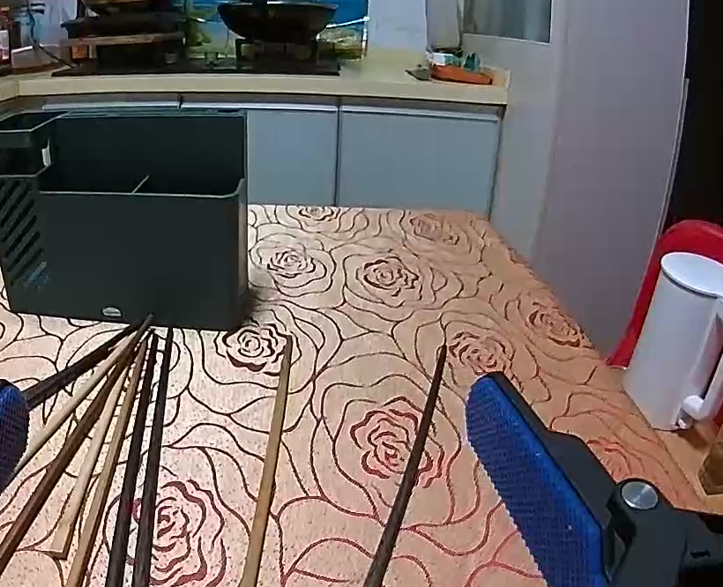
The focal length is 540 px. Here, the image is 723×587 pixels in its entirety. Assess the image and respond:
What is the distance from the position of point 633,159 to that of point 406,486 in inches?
36.75

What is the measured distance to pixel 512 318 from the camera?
47.9 cm

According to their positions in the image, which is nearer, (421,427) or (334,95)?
(421,427)

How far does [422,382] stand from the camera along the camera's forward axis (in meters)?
0.389

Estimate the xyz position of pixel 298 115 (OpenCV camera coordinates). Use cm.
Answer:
(-13.5, -39.8, 117.0)

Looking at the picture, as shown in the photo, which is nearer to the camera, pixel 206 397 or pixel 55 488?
pixel 55 488

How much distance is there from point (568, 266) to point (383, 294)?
71.6 cm

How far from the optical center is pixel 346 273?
53.1cm

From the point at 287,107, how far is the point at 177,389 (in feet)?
3.092

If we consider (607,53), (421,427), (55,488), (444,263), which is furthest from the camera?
(607,53)

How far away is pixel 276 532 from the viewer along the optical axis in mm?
261

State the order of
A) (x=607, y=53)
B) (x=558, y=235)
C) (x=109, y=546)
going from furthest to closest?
(x=558, y=235) → (x=607, y=53) → (x=109, y=546)

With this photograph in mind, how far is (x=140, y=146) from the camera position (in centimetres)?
38.4

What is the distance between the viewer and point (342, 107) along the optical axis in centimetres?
117.1

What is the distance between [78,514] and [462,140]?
1152 mm

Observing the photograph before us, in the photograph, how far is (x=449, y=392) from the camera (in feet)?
1.242

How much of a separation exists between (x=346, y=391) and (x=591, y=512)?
30.2 centimetres

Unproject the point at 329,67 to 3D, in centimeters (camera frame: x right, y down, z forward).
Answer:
(-7.0, -59.0, 134.1)

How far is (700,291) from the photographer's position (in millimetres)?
617

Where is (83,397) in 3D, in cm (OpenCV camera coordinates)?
(-18.3, 7.4, 32.7)

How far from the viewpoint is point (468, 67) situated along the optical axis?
4.210 ft

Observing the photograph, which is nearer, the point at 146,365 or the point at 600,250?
the point at 146,365
